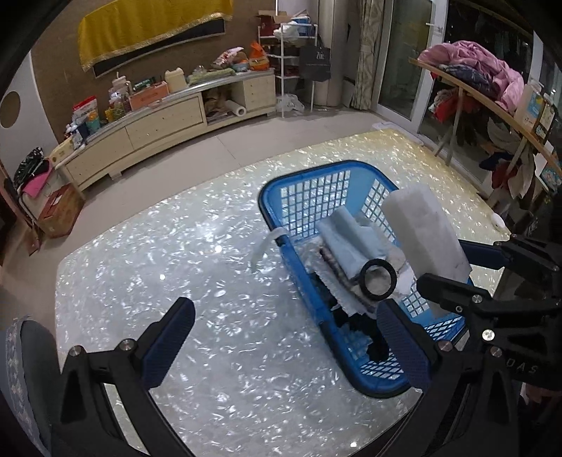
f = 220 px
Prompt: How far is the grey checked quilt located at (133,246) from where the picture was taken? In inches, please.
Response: I don't see the grey checked quilt anywhere in the frame.

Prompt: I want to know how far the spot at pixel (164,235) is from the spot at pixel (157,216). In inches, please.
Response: 2.5 inches.

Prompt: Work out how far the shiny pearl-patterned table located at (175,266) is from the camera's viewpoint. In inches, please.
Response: 13.1 inches.

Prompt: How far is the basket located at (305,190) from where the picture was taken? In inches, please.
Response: 11.0 inches.

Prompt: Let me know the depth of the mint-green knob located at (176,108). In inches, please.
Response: I can't see the mint-green knob here.

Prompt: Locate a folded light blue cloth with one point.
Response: (351,242)

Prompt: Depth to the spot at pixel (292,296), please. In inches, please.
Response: 12.1 inches.

